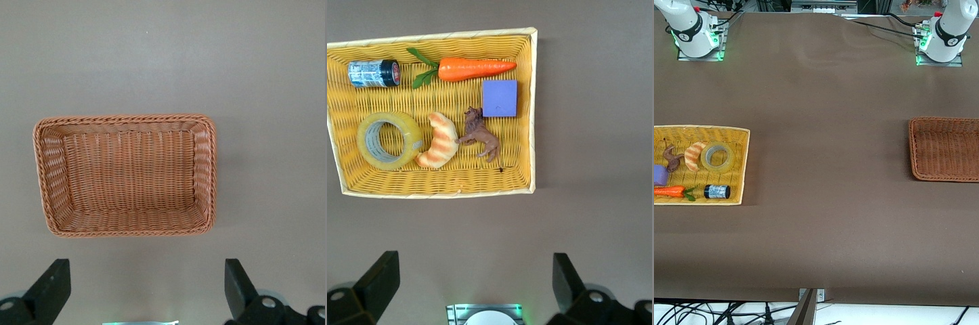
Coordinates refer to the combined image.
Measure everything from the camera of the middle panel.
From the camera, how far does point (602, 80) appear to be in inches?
19.64

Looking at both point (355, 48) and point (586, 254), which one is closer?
point (355, 48)

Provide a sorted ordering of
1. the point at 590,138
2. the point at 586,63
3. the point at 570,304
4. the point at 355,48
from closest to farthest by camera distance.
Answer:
the point at 570,304
the point at 355,48
the point at 586,63
the point at 590,138

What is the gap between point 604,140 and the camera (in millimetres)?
531

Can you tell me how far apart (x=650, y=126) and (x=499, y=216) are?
366 mm

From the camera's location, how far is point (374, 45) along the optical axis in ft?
1.48

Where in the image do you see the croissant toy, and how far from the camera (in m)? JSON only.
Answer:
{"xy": [438, 141], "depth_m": 0.516}

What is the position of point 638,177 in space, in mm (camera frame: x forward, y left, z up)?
(548, -317, -33)

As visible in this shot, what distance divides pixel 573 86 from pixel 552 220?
0.29 metres

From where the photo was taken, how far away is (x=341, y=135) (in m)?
0.52

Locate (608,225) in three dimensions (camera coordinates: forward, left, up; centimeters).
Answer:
(58.4, -26.9, -14.4)

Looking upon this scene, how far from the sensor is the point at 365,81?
47.9 centimetres

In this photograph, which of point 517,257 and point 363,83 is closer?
point 363,83

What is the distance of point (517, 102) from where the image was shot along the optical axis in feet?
1.63

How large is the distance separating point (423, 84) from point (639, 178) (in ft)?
1.61

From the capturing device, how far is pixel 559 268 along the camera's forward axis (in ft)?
0.42

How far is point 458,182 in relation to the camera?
536 mm

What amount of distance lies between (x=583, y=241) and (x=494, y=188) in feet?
0.86

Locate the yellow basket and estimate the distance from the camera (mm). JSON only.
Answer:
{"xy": [434, 38], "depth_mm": 437}
